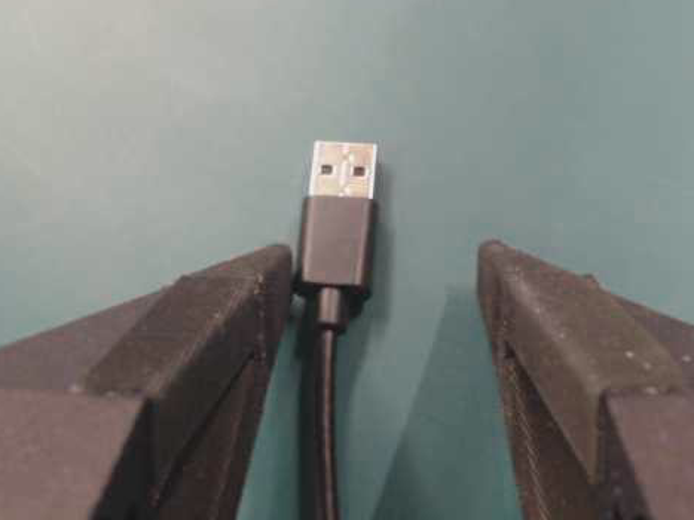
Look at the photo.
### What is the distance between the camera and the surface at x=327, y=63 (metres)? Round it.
0.17

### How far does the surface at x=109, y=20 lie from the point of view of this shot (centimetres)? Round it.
16

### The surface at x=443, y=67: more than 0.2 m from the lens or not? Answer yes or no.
No.

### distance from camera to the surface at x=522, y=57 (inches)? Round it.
7

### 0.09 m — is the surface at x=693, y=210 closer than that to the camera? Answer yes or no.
No.

